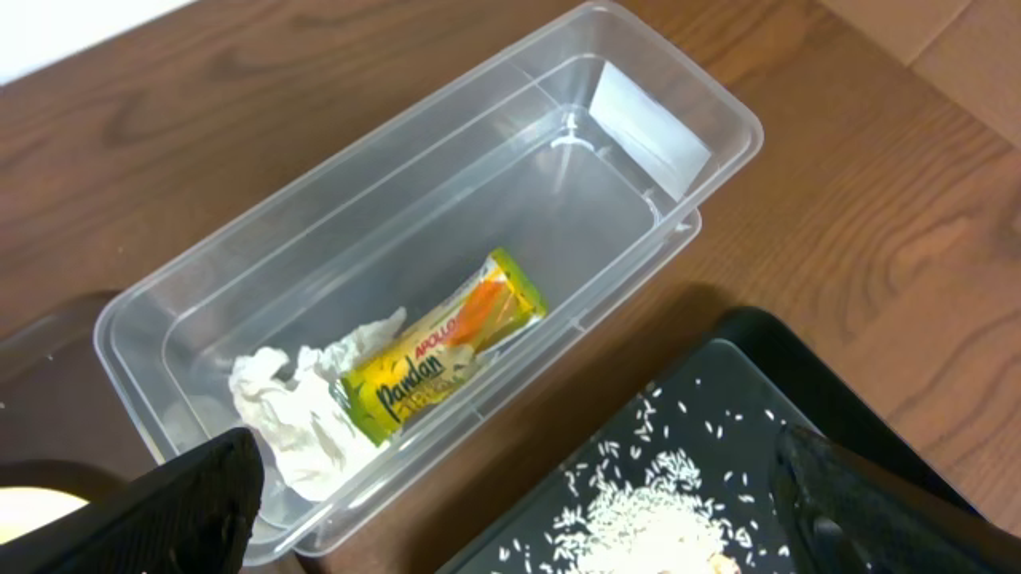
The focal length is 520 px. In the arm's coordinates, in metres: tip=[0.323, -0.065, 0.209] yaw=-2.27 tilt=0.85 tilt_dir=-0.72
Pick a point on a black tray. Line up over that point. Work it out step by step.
Black tray: pixel (753, 385)
Where the gripper would land: (496, 504)
Offset right in the image ≈ 0.161 m
Offset up in the image ≈ 0.070 m
Image right, in the arm's axes = (cos(yaw), sin(yaw)) = (cos(-2.27), sin(-2.27)) = (-0.644, -0.765)
Image up, in the arm's axes = (-sin(yaw), cos(yaw)) = (0.765, -0.644)
Move = offset right × image right + offset up × image up = 0.161 × (-0.644, -0.765) + 0.070 × (0.765, -0.644) = (-0.050, -0.168) m
New position = tip + move = (0.323, -0.065) + (-0.050, -0.168) = (0.273, -0.233) m
Length of the move = √((-0.050)² + (-0.168)²) = 0.175 m
Lined up to begin with (within 0.02 m)? 0.175 ≥ 0.02, so no
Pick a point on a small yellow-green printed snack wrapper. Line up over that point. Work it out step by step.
Small yellow-green printed snack wrapper: pixel (409, 377)
Where the gripper would land: (496, 504)
Offset right in the image ≈ -0.050 m
Offset up in the image ≈ 0.066 m
Image right, in the arm's axes = (cos(yaw), sin(yaw)) = (cos(-2.27), sin(-2.27)) = (-0.644, -0.765)
Image up, in the arm's axes = (-sin(yaw), cos(yaw)) = (0.765, -0.644)
Move = offset right × image right + offset up × image up = -0.050 × (-0.644, -0.765) + 0.066 × (0.765, -0.644) = (0.083, -0.004) m
New position = tip + move = (0.323, -0.065) + (0.083, -0.004) = (0.406, -0.069) m
Length of the move = √(0.083² + (-0.004)²) = 0.083 m
Lined up to begin with (within 0.02 m)? 0.083 ≥ 0.02, so no
